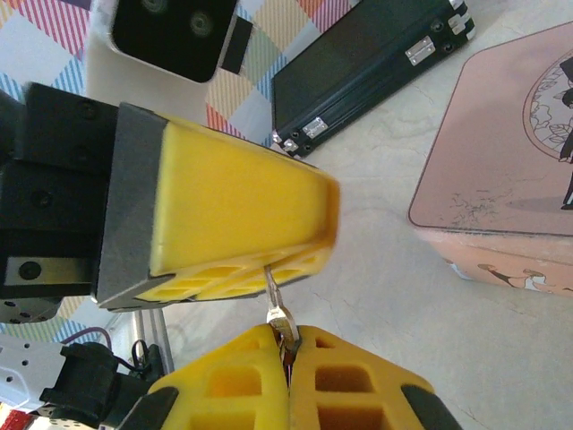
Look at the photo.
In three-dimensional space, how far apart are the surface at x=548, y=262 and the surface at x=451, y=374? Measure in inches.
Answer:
4.3
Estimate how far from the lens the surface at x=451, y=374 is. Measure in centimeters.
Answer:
25.9
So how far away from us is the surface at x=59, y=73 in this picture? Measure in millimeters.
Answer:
564
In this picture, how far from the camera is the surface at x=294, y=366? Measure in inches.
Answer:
2.7
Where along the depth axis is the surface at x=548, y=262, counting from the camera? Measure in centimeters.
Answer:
20.6
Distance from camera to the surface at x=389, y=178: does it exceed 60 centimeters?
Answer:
no
